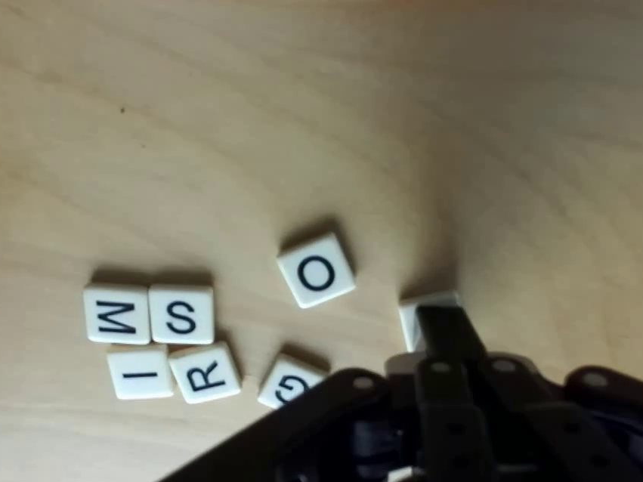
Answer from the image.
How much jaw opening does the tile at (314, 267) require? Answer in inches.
0.8 inches
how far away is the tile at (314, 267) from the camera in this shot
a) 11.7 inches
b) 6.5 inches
b
